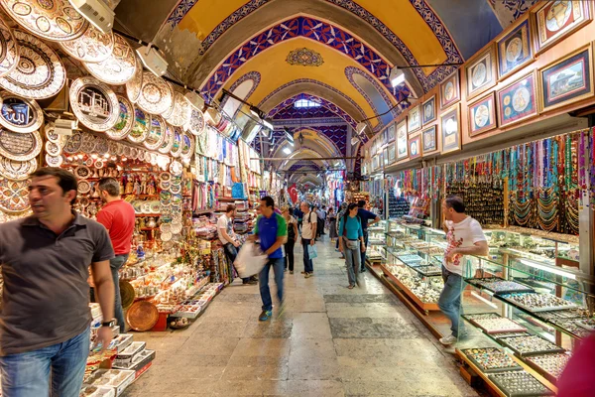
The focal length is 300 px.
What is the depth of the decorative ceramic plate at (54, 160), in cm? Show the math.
Edge pixels: (45, 160), (63, 161)
Physical span ≈ 17.4 cm
Span in pixels = √((63 − 45)² + (161 − 160)²) = 18 px
Depth = focal length × physical span ÷ span in pixels = 300 × 17.4 ÷ 18 = 290.0 cm
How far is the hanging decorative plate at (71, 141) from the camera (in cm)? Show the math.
Edge pixels: (76, 131), (76, 153)
Physical span ≈ 25.5 cm
Span in pixels = 153 − 131 = 22 px
Depth = focal length × physical span ÷ span in pixels = 300 × 25.5 ÷ 22 = 347.7 cm
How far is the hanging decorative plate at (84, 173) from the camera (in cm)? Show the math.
Edge pixels: (74, 172), (91, 172)
Physical span ≈ 27.8 cm
Span in pixels = 91 − 74 = 17 px
Depth = focal length × physical span ÷ span in pixels = 300 × 27.8 ÷ 17 = 490.6 cm
